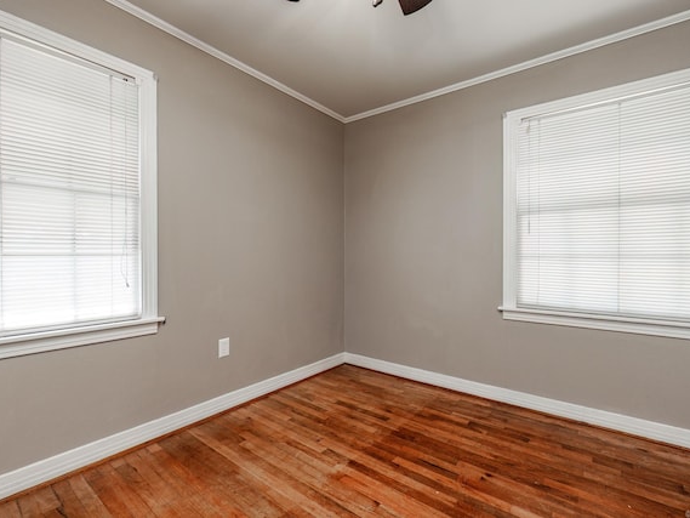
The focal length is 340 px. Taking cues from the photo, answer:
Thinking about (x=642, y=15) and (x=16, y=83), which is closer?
(x=16, y=83)

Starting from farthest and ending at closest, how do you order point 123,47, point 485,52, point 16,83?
point 485,52 → point 123,47 → point 16,83

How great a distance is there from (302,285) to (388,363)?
44.9 inches

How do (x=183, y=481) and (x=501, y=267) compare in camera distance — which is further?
(x=501, y=267)

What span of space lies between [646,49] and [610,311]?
170 cm

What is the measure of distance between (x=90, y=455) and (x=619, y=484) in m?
2.78

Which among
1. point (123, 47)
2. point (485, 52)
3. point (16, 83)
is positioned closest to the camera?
point (16, 83)

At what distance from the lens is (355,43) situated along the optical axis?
92.5 inches

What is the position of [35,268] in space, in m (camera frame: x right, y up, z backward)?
(-1.56, -0.05, -1.68)

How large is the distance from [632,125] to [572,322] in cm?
135

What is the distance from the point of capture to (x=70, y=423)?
5.83 ft

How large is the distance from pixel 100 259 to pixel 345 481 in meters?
1.81

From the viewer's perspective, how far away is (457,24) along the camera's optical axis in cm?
218

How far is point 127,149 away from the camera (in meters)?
2.01

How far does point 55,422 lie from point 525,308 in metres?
3.05

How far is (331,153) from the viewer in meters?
3.52

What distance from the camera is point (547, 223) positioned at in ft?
8.46

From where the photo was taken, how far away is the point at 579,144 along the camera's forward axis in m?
2.46

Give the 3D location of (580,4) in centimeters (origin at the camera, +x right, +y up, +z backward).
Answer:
(135, 147, -201)

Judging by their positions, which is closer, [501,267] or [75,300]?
[75,300]

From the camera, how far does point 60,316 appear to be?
5.79 feet

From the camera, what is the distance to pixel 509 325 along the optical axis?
2718 millimetres

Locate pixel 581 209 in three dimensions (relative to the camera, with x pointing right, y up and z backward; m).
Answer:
(1.66, 0.35, -2.45)
